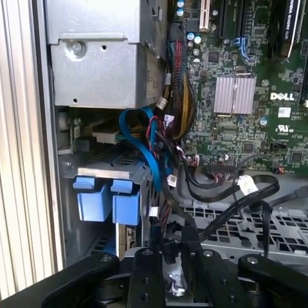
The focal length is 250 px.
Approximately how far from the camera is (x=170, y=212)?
12.89 inches

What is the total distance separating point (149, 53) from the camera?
208mm

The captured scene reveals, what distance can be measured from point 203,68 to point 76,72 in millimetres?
170

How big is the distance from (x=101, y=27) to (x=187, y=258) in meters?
0.151

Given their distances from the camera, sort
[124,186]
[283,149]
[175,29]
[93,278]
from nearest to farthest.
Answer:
[93,278]
[124,186]
[175,29]
[283,149]

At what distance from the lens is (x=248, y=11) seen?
27.6 cm

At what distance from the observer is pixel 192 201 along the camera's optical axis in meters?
0.355

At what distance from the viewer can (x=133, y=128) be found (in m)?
0.267

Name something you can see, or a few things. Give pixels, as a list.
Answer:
- thin black disk wire [264, 206]
- blue flat cable [144, 151]

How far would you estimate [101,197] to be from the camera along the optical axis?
212mm

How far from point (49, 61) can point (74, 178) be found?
9.4cm

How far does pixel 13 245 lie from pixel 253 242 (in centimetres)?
40.3

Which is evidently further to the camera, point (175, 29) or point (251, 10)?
point (251, 10)

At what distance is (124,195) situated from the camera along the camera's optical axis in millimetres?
208

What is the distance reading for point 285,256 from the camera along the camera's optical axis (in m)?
0.256

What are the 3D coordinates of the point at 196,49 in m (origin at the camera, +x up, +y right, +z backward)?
(0.120, 0.048, -0.292)

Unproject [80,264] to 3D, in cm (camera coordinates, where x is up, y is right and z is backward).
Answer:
(-4.4, -2.9, -10.0)

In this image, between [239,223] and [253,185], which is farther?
[239,223]
